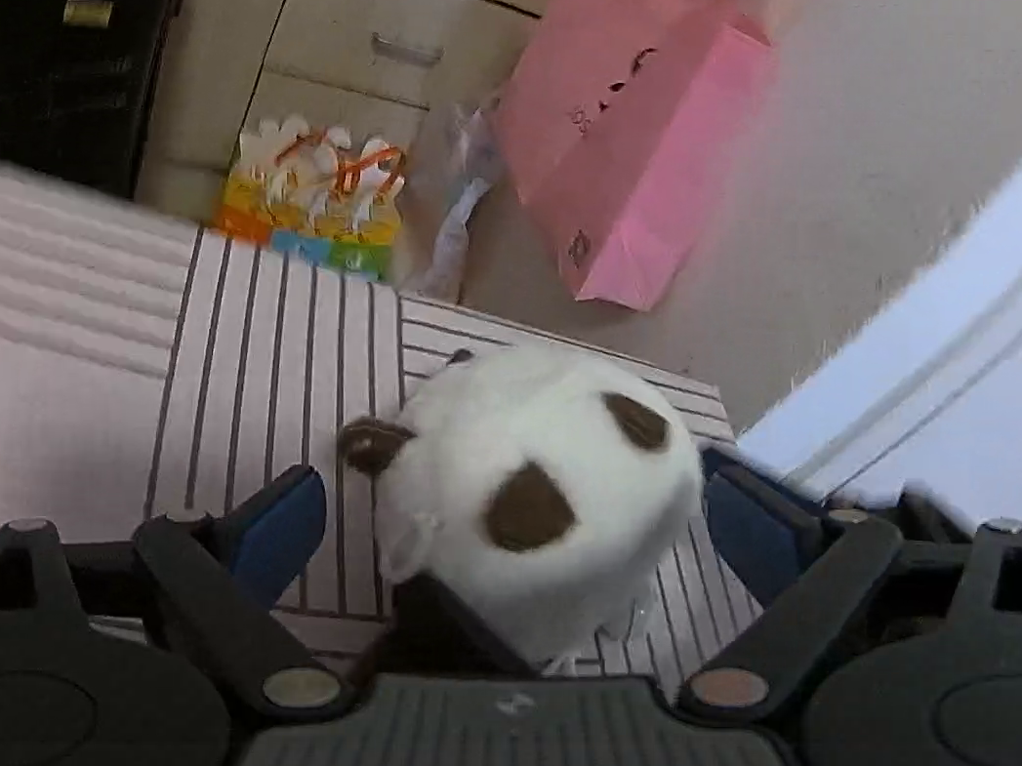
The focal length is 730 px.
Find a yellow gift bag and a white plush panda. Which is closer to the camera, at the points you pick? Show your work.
Yellow gift bag: at (315, 201), depth ~ 94.4 cm
White plush panda: at (551, 484), depth ~ 14.4 cm
Compare the depths: 14.4 < 94.4
Closer: white plush panda
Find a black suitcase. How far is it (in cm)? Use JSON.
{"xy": [14, 35], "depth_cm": 53.1}
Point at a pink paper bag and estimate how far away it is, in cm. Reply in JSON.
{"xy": [628, 132], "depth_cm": 57.6}
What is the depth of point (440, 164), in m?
0.962
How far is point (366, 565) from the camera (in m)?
0.175
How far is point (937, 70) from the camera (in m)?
0.408
